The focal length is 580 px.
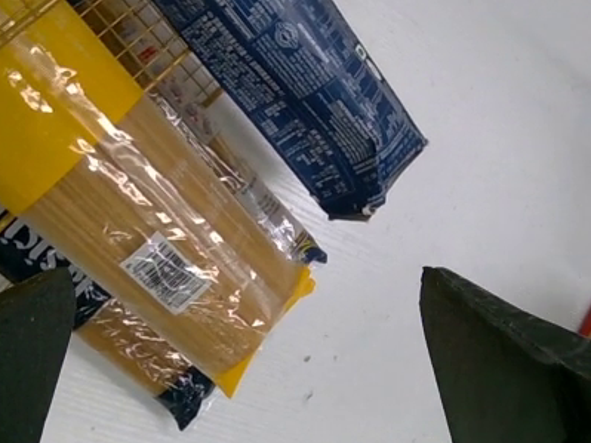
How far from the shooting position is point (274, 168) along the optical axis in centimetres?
41.2

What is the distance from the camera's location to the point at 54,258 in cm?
30.1

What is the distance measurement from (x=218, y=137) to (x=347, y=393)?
0.708 feet

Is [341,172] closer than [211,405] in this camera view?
Yes

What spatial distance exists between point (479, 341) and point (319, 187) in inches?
9.09

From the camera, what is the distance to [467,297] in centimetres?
11.9

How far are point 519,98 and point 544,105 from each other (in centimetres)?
3.7

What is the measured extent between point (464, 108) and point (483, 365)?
438 millimetres

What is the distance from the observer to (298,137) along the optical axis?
0.322 metres

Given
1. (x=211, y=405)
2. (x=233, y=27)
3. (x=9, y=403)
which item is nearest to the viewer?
(x=9, y=403)

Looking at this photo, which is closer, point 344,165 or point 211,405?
point 344,165

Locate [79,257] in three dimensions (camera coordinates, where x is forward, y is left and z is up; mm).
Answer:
(258, 98, -16)

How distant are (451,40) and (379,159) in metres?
0.249

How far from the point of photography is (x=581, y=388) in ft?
0.248

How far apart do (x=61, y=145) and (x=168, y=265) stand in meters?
0.072

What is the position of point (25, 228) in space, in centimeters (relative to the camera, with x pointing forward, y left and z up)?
(29.6, 14.1, -0.4)

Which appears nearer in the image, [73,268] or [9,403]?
[9,403]

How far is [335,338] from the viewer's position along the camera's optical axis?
0.433 metres

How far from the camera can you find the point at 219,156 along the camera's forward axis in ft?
1.148

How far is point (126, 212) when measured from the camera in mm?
257

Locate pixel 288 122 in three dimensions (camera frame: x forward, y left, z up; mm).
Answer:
(317, 4, 54)

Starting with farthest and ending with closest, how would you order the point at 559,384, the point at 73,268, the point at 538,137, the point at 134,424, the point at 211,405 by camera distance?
the point at 538,137 → the point at 211,405 → the point at 134,424 → the point at 73,268 → the point at 559,384

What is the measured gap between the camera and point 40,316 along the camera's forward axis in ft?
0.416
